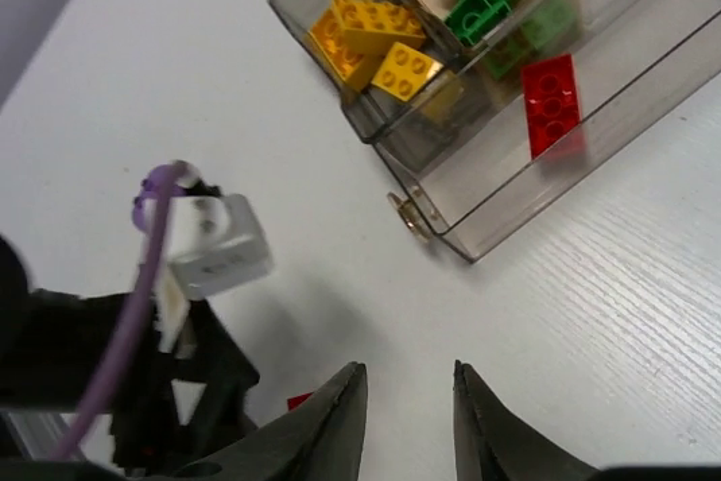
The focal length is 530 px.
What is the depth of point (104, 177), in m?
0.52
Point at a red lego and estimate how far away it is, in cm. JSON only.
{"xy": [553, 107], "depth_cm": 32.6}
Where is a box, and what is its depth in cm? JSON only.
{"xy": [644, 46], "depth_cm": 32.8}
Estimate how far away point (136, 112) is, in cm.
51.2
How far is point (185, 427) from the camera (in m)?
0.26
